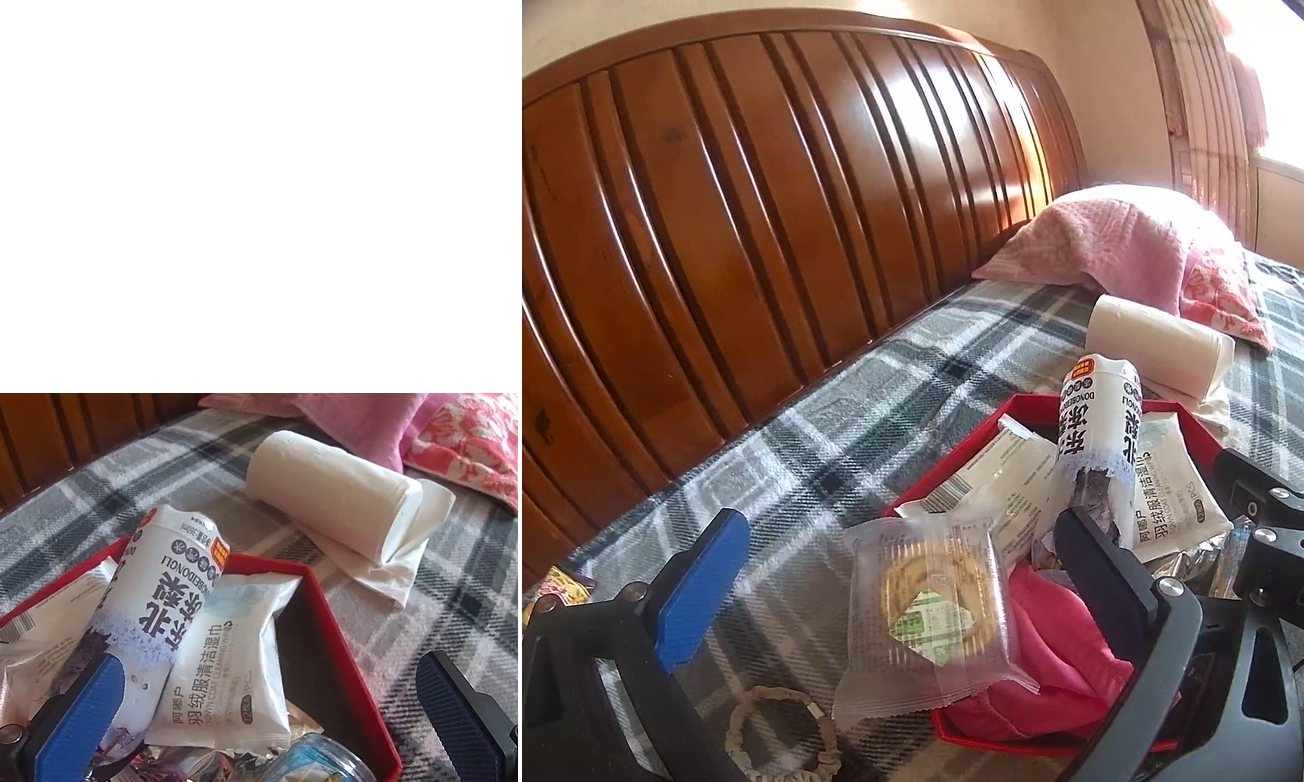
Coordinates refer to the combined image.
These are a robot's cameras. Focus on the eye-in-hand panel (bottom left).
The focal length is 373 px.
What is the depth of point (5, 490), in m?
0.36
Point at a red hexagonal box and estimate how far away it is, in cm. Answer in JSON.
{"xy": [344, 661], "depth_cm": 20.5}
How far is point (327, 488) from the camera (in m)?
0.29
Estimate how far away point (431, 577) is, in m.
0.28
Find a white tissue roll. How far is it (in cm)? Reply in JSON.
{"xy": [333, 502], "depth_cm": 28.3}
